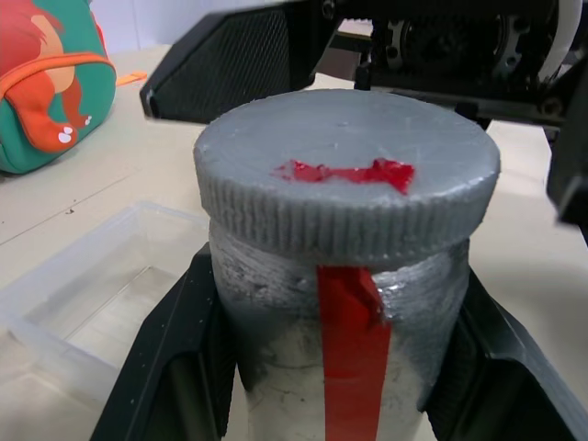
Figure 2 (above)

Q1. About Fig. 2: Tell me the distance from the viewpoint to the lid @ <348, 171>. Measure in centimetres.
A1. 5.4 cm or so.

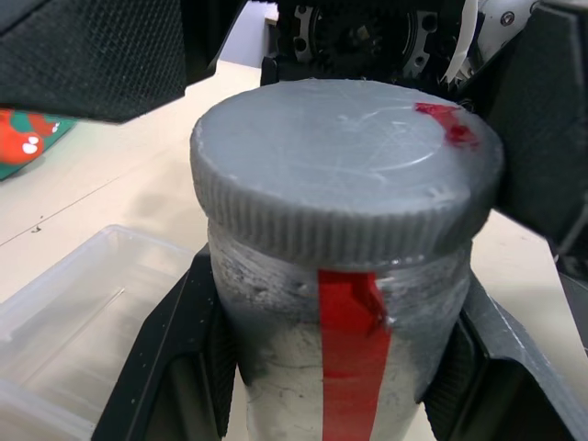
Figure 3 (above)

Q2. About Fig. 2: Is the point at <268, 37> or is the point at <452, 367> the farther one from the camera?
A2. The point at <268, 37>, I'd say.

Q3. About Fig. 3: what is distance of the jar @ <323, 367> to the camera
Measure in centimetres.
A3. I'd estimate 5.9 cm.

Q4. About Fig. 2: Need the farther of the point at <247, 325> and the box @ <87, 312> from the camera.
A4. The box @ <87, 312> is farther.

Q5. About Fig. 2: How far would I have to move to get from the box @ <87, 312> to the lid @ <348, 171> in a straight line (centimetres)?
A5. About 21.0 cm apart.

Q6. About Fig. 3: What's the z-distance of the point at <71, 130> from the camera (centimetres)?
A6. About 40.8 cm from the camera.

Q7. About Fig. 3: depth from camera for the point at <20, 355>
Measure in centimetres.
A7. Somewhere near 18.9 cm.

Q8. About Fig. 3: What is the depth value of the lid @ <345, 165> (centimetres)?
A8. The depth is 5.3 cm.

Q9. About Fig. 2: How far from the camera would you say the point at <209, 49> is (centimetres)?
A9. 8.5 cm or so.

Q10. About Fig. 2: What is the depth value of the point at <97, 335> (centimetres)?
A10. The depth is 19.7 cm.

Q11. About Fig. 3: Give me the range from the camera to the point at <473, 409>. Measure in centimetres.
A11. That's 6.2 cm.

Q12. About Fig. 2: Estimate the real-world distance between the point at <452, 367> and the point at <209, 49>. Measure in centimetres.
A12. Roughly 8.5 cm in a straight line.

